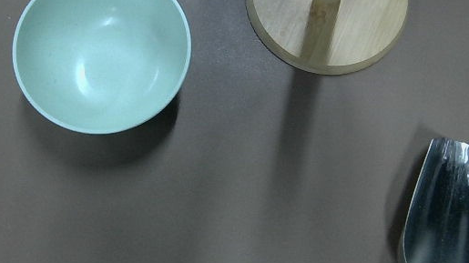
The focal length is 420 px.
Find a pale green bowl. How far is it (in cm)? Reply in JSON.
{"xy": [102, 44], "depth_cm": 36.8}
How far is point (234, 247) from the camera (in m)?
0.344
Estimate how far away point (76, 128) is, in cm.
30.7
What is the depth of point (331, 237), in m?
0.348
